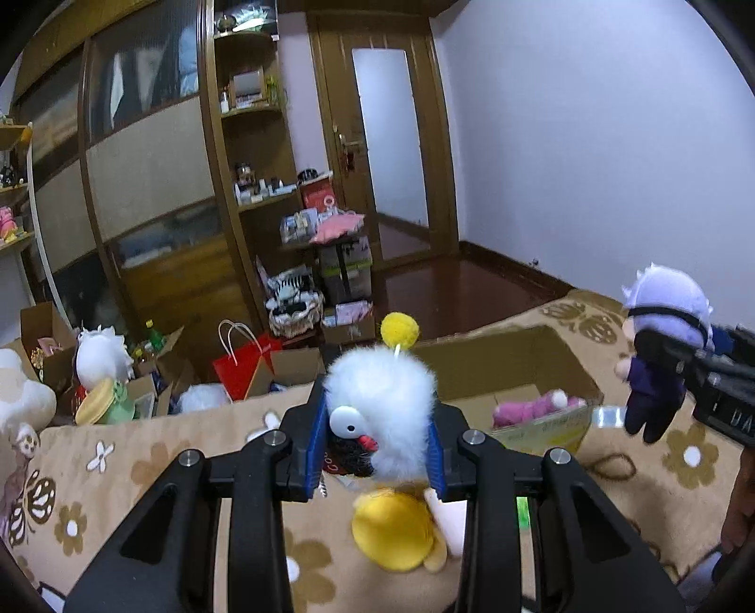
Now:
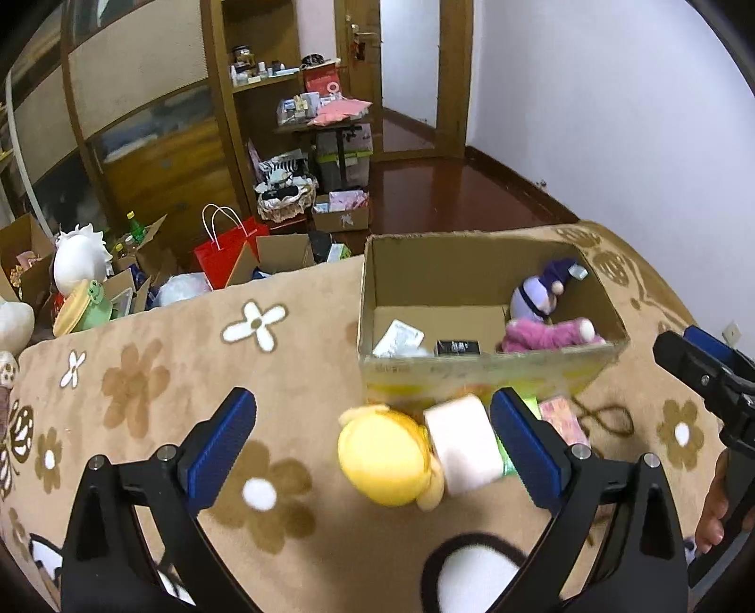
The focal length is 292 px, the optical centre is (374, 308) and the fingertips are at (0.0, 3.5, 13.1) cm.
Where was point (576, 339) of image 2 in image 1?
[551, 408]
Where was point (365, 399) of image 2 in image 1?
[375, 485]
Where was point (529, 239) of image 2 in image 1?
[504, 331]
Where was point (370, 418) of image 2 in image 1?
[378, 500]
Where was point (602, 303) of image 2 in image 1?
[578, 371]
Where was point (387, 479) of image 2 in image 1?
[395, 547]
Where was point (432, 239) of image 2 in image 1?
[419, 348]
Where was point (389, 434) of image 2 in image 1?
[393, 510]
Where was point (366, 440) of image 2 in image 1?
[375, 517]
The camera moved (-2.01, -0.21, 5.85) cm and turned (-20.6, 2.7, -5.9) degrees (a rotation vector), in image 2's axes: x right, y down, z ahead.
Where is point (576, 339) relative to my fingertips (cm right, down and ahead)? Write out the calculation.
Match in image 1: (551, 408)
Lens distortion: too large to triangulate
Depth by eye ≈ 20.2 cm
Right of the camera ≈ 17.2 cm
Down from the camera ≈ 2.6 cm
From the fingertips = (right, down, depth) − fingertips = (17.2, 2.6, 20.2) − (0.0, 3.5, 13.1) = (17.2, -0.9, 7.1) cm
Between the fingers? no
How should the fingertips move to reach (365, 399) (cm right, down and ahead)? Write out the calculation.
Match in image 1: (375, 485)
Lens distortion: too large to triangulate
Depth by eye ≈ 24.6 cm
Right of the camera ≈ -0.7 cm
Down from the camera ≈ 8.0 cm
From the fingertips = (right, down, depth) − fingertips = (-0.7, 8.0, 24.6) − (0.0, 3.5, 13.1) = (-0.7, 4.5, 11.5) cm
Between the fingers? no
